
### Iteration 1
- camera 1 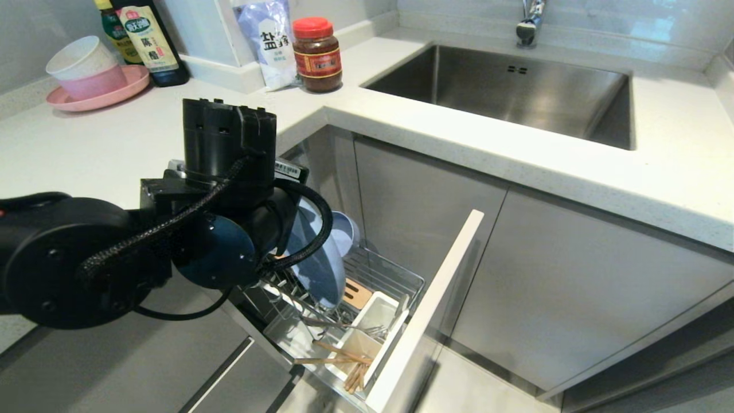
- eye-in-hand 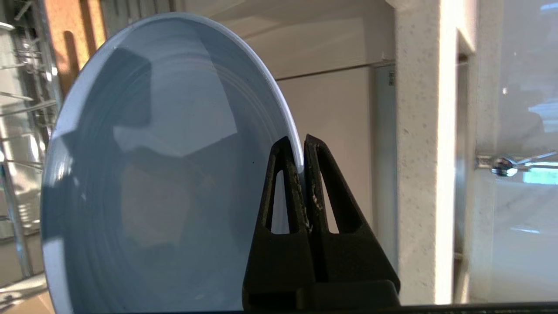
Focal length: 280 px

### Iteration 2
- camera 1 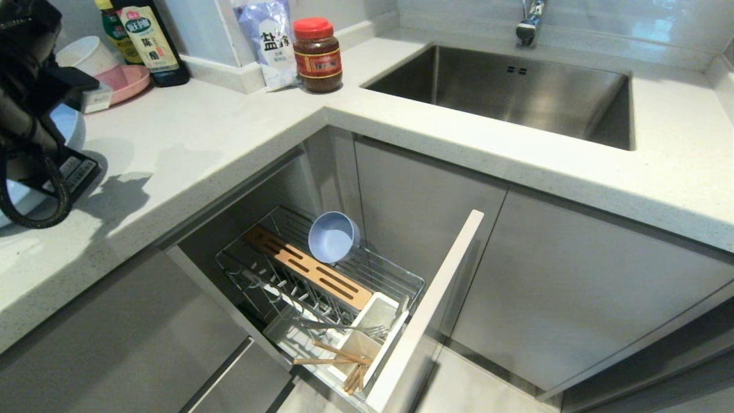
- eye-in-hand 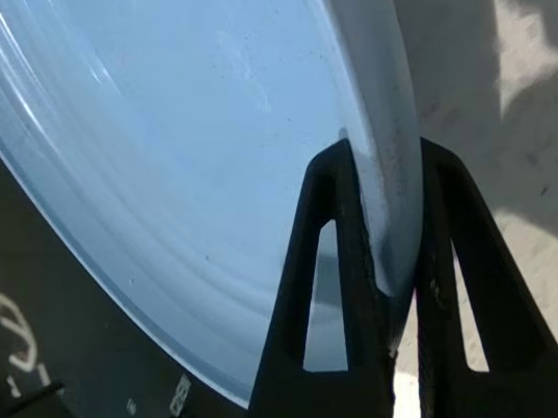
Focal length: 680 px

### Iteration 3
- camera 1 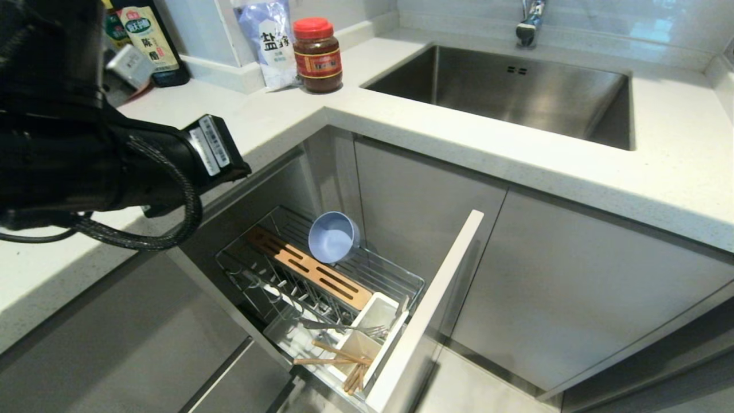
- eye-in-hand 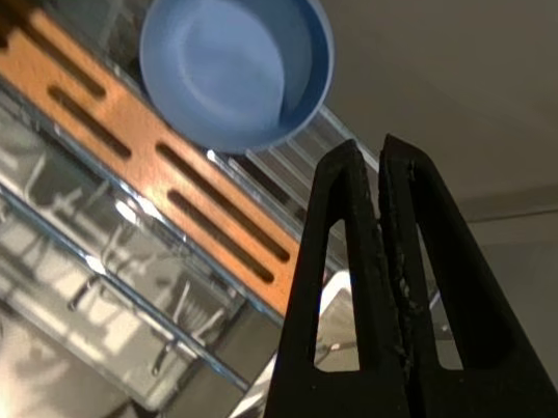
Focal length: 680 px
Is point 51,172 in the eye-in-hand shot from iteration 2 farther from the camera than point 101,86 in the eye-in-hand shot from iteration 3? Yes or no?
No
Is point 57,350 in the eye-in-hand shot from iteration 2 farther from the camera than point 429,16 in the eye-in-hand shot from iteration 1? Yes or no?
Yes
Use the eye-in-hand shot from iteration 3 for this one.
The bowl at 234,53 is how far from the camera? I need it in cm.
Around 44.3 cm
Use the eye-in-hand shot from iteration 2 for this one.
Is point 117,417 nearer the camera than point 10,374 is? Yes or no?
Yes
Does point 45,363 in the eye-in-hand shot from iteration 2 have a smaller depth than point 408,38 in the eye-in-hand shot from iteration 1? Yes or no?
No
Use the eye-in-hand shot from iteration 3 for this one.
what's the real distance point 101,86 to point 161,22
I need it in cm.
Around 5.8 cm
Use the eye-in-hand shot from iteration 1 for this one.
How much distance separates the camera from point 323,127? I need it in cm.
Around 35.7 cm
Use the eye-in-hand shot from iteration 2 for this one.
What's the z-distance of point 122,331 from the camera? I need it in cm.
Around 26.7 cm
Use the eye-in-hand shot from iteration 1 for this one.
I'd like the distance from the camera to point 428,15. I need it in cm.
Around 25.0 cm
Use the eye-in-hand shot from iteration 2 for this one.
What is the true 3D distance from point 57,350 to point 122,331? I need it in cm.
Around 6.1 cm
